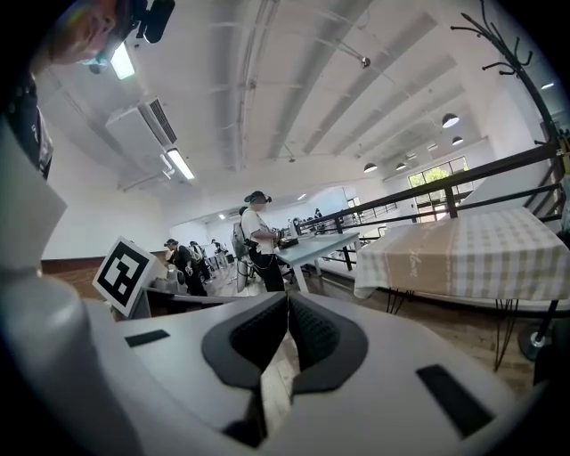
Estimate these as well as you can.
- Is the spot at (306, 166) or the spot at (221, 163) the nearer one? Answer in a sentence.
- Comparing the spot at (306, 166) and the spot at (221, 163), the smaller distance from the camera belongs to the spot at (221, 163).
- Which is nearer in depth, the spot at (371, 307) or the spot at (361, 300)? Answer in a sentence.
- Between the spot at (371, 307) and the spot at (361, 300), the one more in the foreground is the spot at (371, 307).
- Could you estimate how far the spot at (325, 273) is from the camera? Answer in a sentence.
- The image puts the spot at (325, 273) at a depth of 223 centimetres.
